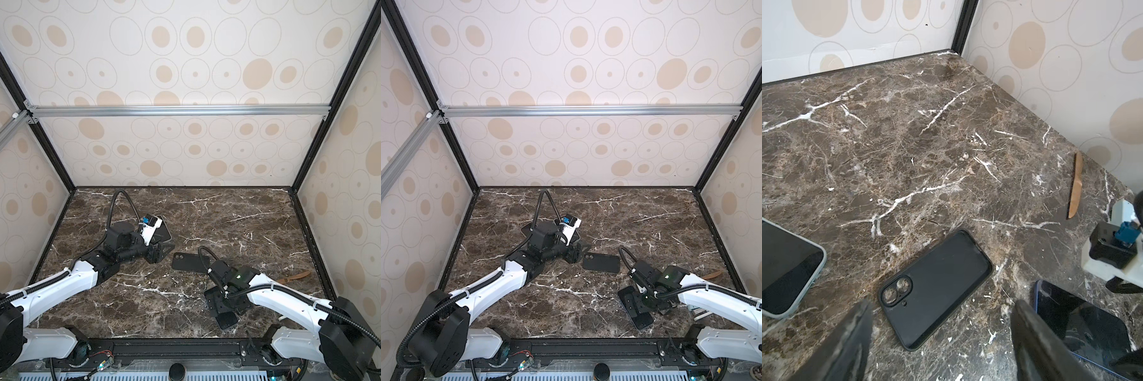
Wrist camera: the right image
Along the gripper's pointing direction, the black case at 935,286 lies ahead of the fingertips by 13 centimetres.
